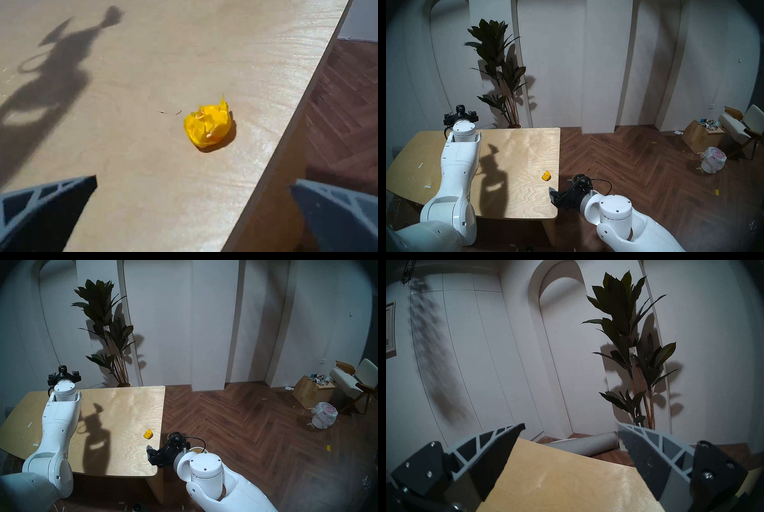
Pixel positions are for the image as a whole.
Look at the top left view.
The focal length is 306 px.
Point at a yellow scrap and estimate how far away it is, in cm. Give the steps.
Pixel: (207, 124)
Edge pixels: (186, 133), (231, 115)
Size in the image = √((231 − 186)² + (133 − 115)²) = 48 px
Actual size ≈ 3.9 cm
Distance from the camera = focal length × actual size ÷ size in the image = 306 × 3.9 ÷ 48 = 24.9 cm
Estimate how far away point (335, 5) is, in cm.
39.1
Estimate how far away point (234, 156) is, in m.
0.230
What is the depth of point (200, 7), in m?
0.493
